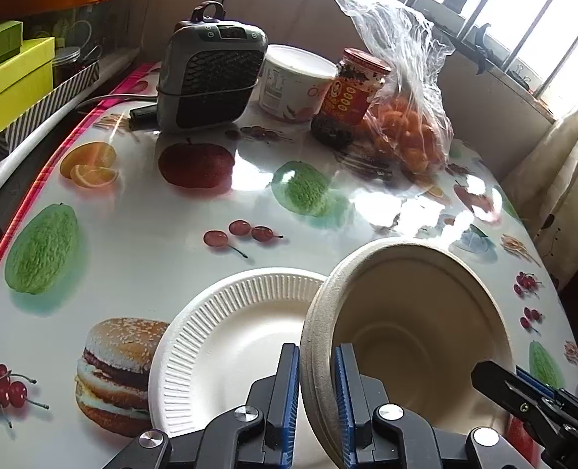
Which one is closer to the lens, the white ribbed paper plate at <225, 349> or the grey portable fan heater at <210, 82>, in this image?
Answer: The white ribbed paper plate.
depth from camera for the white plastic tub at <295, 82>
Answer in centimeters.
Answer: 38.1 cm.
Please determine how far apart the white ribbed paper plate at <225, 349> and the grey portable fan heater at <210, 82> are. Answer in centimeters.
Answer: 26.2 cm.
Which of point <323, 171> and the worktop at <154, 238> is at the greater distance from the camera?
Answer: Point <323, 171>.
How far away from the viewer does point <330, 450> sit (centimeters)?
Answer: 9.3 cm.
